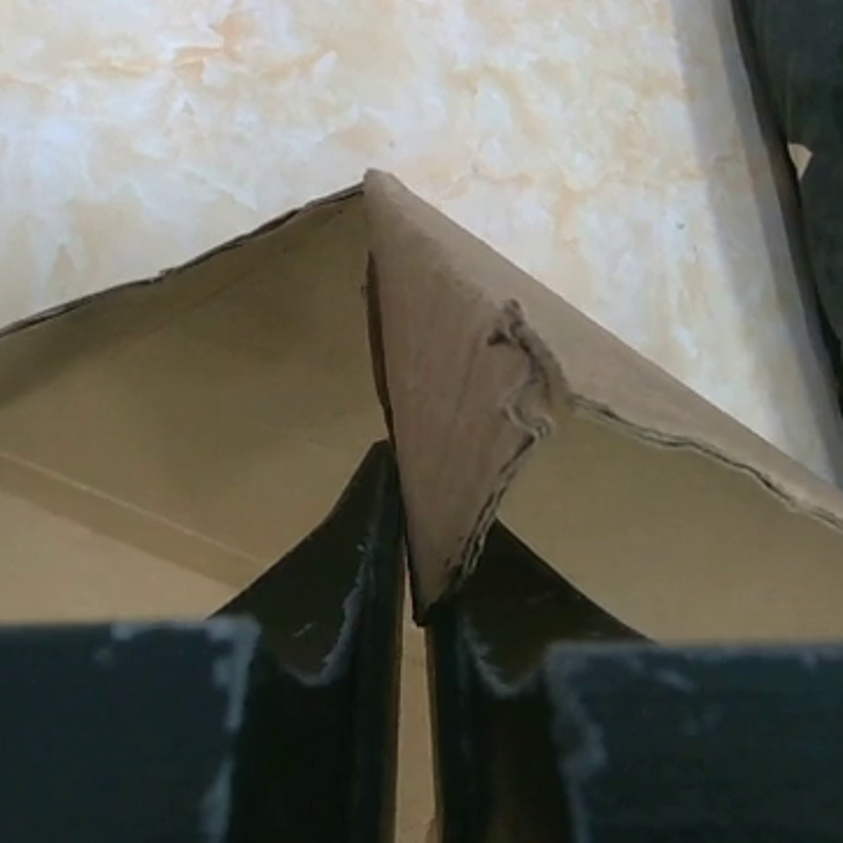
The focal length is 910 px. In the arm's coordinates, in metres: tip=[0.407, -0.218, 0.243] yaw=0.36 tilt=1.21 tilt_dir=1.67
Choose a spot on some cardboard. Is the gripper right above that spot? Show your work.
Cardboard: at (17, 441)
Going straight down, the gripper lands at: (94, 532)
Offset right in the image: about -0.031 m
Offset up in the image: about 0.030 m
Image right, in the arm's axes = (cos(yaw), sin(yaw)) = (cos(0.36), sin(0.36)) = (0.936, 0.352)
Image up, in the arm's axes = (-sin(yaw), cos(yaw)) = (-0.352, 0.936)
Move = offset right * image right + offset up * image up = -0.031 * (0.936, 0.352) + 0.030 * (-0.352, 0.936) = (-0.040, 0.017) m
Goal = tip + move = (0.407, -0.218) + (-0.040, 0.017) = (0.367, -0.201) m
Length of the move = sqrt((-0.040)^2 + 0.017^2) = 0.043 m
Lined up (within 0.02 m)? 0.043 >= 0.02, so no
